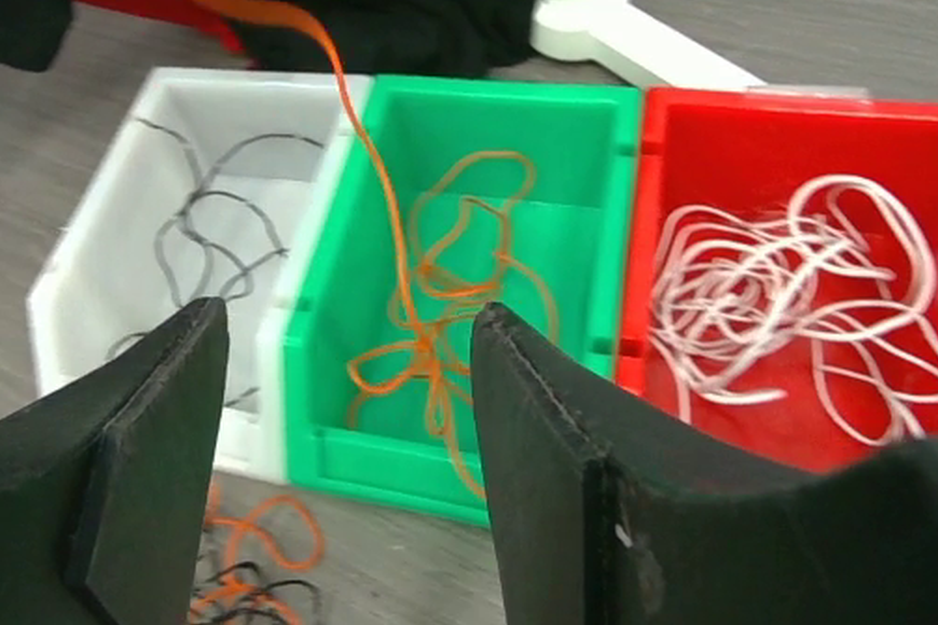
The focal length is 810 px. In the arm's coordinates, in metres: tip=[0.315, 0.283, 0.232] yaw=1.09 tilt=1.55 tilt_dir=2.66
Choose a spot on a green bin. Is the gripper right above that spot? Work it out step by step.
Green bin: pixel (321, 305)
Where the gripper would land: (471, 604)
Gap right in the picture ~ -0.041 m
Gap up in the picture ~ 0.094 m
Picture right, in the arm's axes = (cos(yaw), sin(yaw)) = (cos(1.09), sin(1.09)) = (0.462, 0.887)
Picture up, in the arm's axes = (-sin(yaw), cos(yaw)) = (-0.887, 0.462)
Move = gap right * picture right + gap up * picture up = -0.041 * (0.462, 0.887) + 0.094 * (-0.887, 0.462) = (-0.102, 0.007) m
Target = tip + move = (0.315, 0.283) + (-0.102, 0.007) = (0.213, 0.290) m
Length of the move = sqrt((-0.102)**2 + 0.007**2) = 0.102 m
Lined up (within 0.02 m)? 0.102 >= 0.02, so no
